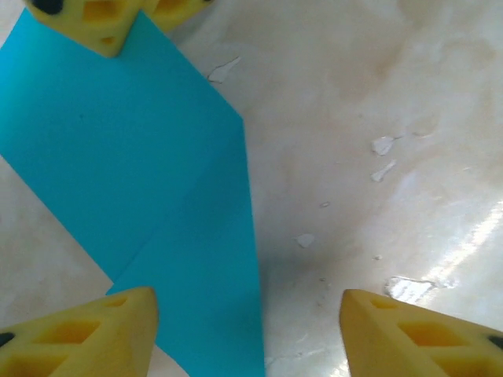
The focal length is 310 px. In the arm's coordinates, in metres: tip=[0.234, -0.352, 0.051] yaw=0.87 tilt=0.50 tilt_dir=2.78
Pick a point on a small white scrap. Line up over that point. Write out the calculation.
Small white scrap: at (218, 75)
Where the gripper would land: (264, 273)
Offset right in the picture ≈ -0.020 m
Offset up in the picture ≈ 0.084 m
Picture right, in the arm's axes = (cos(yaw), sin(yaw)) = (cos(0.87), sin(0.87)) = (0.645, 0.764)
Picture up, in the arm's axes = (-sin(yaw), cos(yaw)) = (-0.764, 0.645)
Move = offset right · picture right + offset up · picture up = -0.020 · (0.645, 0.764) + 0.084 · (-0.764, 0.645) = (-0.077, 0.039) m
New position = tip + move = (0.234, -0.352) + (-0.077, 0.039) = (0.157, -0.313) m
Distance to move = √((-0.077)² + 0.039²) = 0.086 m
Already lined up (within 0.02 m)? 0.086 ≥ 0.02, so no
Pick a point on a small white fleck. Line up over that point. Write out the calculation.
Small white fleck: at (304, 239)
Where the gripper would land: (264, 273)
Offset right in the picture ≈ 0.017 m
Offset up in the picture ≈ 0.014 m
Picture right, in the arm's axes = (cos(yaw), sin(yaw)) = (cos(0.87), sin(0.87)) = (0.645, 0.764)
Picture up, in the arm's axes = (-sin(yaw), cos(yaw)) = (-0.764, 0.645)
Move = offset right · picture right + offset up · picture up = 0.017 · (0.645, 0.764) + 0.014 · (-0.764, 0.645) = (0.000, 0.022) m
New position = tip + move = (0.234, -0.352) + (0.000, 0.022) = (0.234, -0.330) m
Distance to move = √(0.000² + 0.022²) = 0.022 m
Already lined up (within 0.02 m)? 0.022 ≥ 0.02, so no
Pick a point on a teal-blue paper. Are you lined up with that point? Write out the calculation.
Teal-blue paper: at (86, 147)
Where the gripper would land: (264, 273)
Offset right in the picture ≈ -0.068 m
Offset up in the picture ≈ 0.051 m
Picture right, in the arm's axes = (cos(yaw), sin(yaw)) = (cos(0.87), sin(0.87)) = (0.645, 0.764)
Picture up, in the arm's axes = (-sin(yaw), cos(yaw)) = (-0.764, 0.645)
Move = offset right · picture right + offset up · picture up = -0.068 · (0.645, 0.764) + 0.051 · (-0.764, 0.645) = (-0.083, -0.019) m
New position = tip + move = (0.234, -0.352) + (-0.083, -0.019) = (0.151, -0.371) m
Distance to move = √((-0.083)² + (-0.019)²) = 0.085 m
Lined up (within 0.02 m)? 0.085 ≥ 0.02, so no
